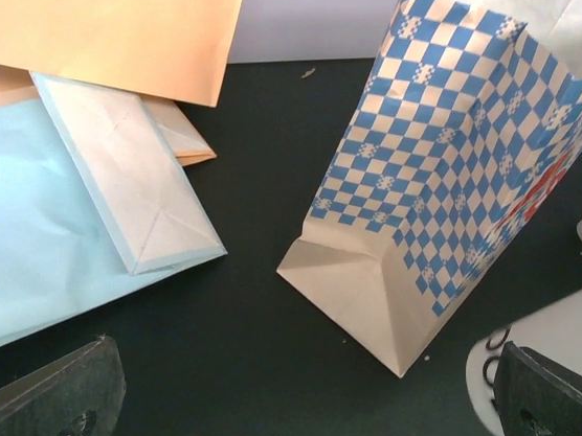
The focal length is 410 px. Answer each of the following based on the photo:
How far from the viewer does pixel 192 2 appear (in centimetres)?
41.9

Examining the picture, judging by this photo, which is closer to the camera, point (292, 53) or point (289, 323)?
point (289, 323)

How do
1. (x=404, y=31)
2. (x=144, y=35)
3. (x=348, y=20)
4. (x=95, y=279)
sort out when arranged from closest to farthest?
1. (x=404, y=31)
2. (x=95, y=279)
3. (x=144, y=35)
4. (x=348, y=20)

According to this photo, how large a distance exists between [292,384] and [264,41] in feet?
1.679

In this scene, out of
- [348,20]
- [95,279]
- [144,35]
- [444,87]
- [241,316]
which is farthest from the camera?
[348,20]

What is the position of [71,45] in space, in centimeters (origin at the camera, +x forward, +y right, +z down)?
(37.9, -19.8, -15.6)

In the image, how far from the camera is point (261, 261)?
0.409 m

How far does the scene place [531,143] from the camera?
0.193m

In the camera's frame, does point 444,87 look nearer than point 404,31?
No

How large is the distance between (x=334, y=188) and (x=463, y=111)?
0.100 m

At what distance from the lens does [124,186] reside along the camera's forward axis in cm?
36.0

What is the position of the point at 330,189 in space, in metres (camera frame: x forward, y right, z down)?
(0.299, 0.029, -0.020)

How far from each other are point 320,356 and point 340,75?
46.8cm

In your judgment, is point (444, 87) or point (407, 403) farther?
point (407, 403)

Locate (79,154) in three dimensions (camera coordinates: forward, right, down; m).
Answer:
(0.350, -0.177, -0.053)

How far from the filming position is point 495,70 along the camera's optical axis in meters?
0.223

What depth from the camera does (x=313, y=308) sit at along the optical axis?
15.16 inches

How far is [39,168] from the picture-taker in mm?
362

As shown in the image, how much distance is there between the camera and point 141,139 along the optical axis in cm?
41.1

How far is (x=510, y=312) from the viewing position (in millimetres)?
422

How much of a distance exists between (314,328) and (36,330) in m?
0.220

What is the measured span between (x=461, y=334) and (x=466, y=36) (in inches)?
11.37

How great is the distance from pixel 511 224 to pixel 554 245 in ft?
1.008
